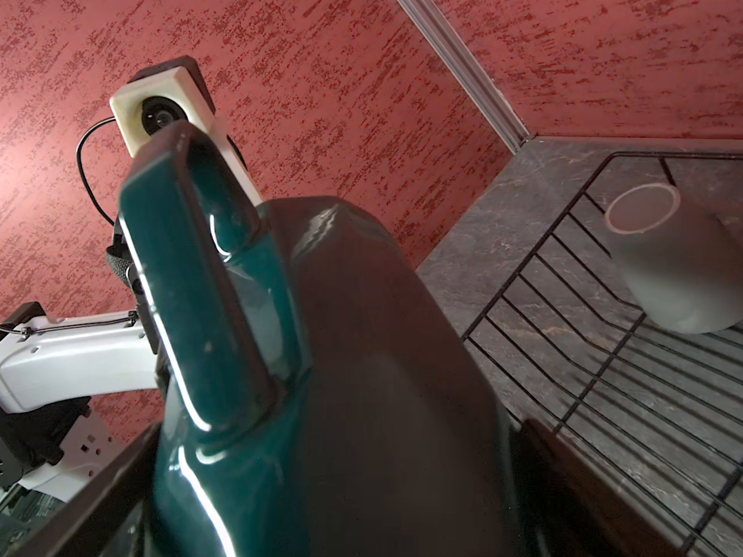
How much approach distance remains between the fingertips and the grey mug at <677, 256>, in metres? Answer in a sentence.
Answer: Measured along the approach axis, the fingertips are short of the grey mug at <677, 256> by 0.187 metres.
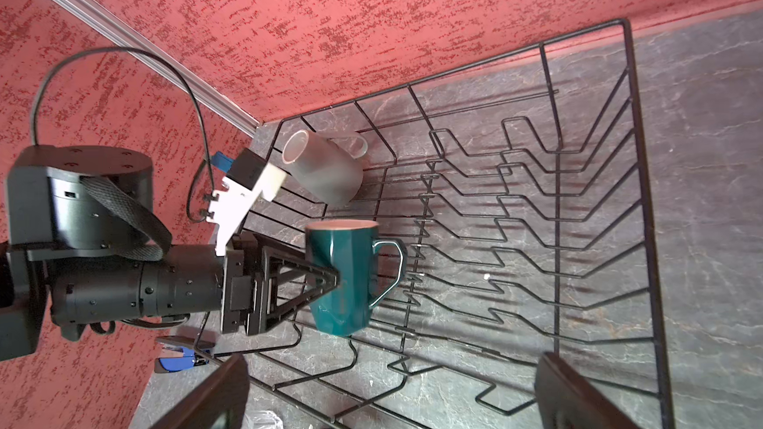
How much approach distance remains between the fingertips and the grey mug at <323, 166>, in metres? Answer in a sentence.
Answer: Measured along the approach axis, the fingertips are short of the grey mug at <323, 166> by 0.327 metres.
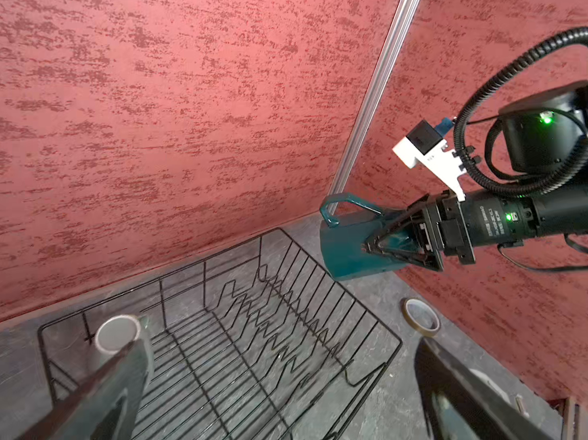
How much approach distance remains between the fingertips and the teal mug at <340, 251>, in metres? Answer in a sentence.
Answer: Measured along the approach axis, the fingertips are short of the teal mug at <340, 251> by 0.215 metres.
